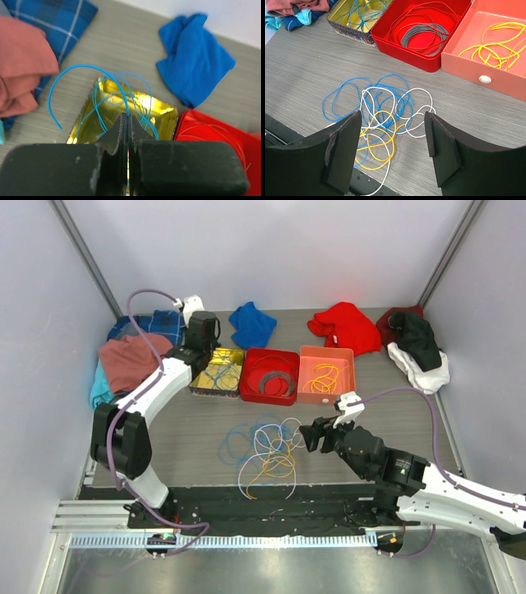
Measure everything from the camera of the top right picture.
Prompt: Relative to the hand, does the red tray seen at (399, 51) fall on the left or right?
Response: right

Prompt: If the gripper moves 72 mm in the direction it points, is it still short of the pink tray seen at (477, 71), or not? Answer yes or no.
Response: yes

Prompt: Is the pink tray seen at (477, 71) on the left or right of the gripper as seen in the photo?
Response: right

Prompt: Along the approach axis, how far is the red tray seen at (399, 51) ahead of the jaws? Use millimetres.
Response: 235

